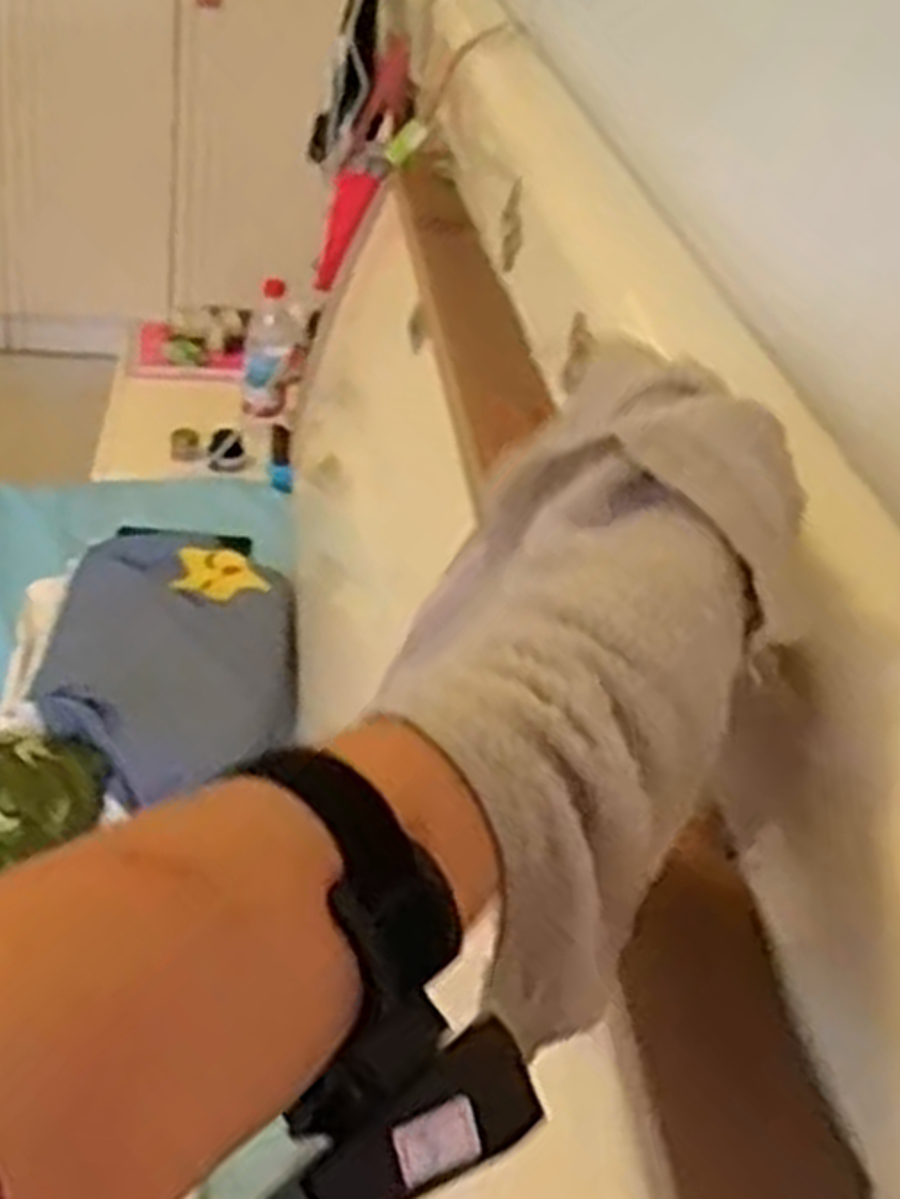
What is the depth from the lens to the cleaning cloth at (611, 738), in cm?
43.0
